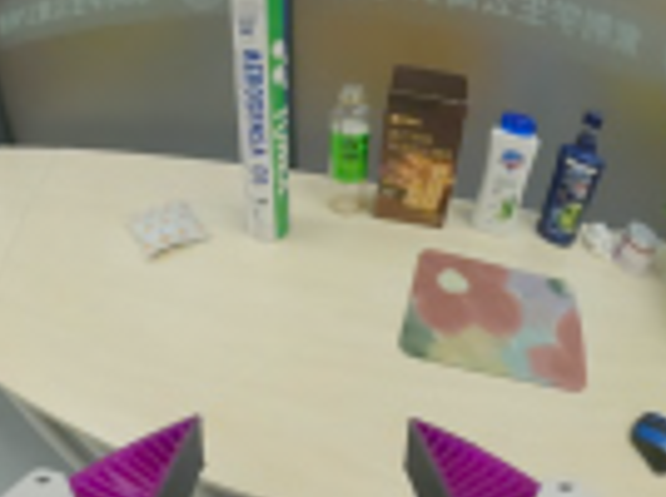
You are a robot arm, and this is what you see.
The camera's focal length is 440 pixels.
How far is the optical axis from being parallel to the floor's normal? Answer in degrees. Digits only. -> 51
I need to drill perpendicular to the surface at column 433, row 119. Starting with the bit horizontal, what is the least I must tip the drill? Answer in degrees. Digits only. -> 1
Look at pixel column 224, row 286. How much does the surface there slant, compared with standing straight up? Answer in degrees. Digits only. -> 90
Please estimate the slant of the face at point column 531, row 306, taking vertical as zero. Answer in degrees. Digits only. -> 90
